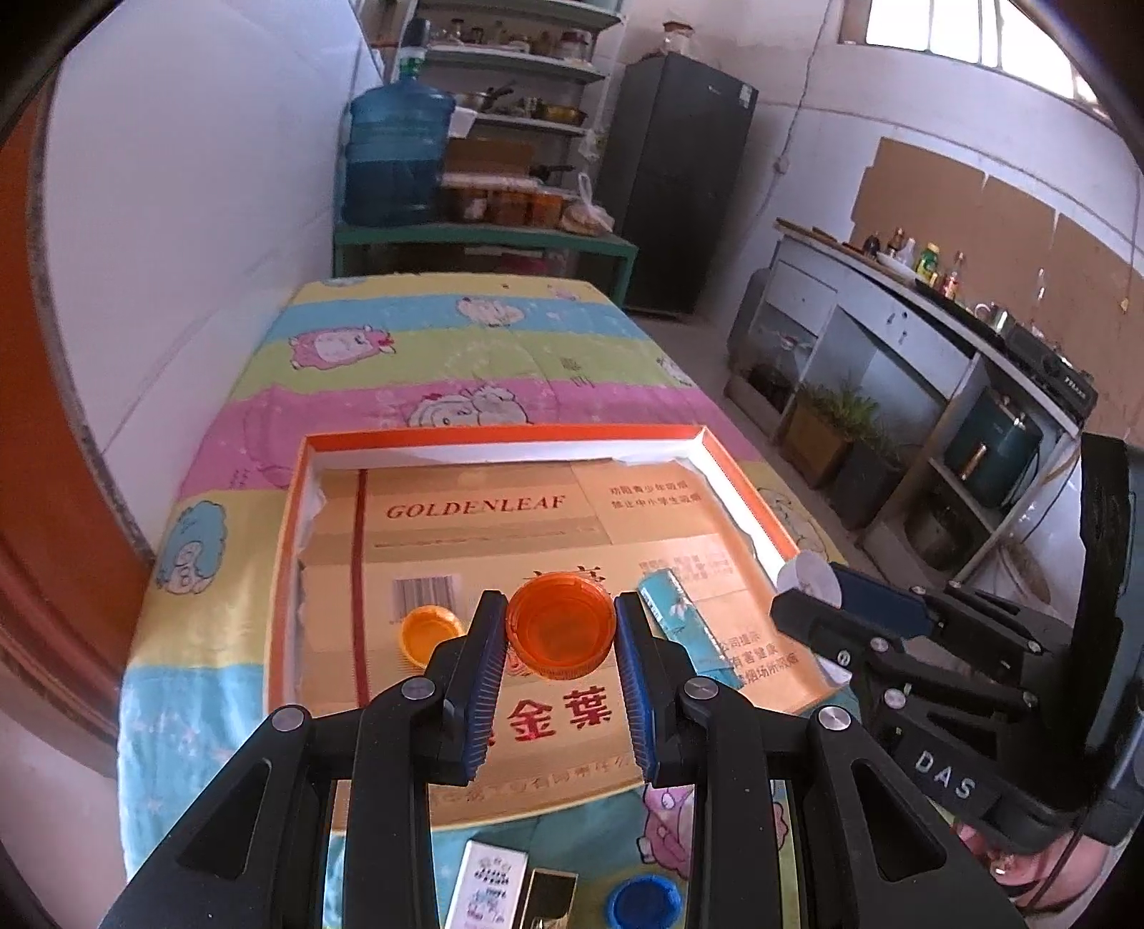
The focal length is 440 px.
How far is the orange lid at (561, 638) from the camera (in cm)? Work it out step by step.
Physical size ≈ 3.0 cm
Opposite edges: (561, 572), (561, 679)
Size in pixels = 679 − 572 = 107 px
Depth = focal length × physical size / size in pixels = 440 × 3.0 / 107 = 12.3 cm
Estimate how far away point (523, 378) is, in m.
0.412
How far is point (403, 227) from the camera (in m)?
0.904
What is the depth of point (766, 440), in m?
1.487
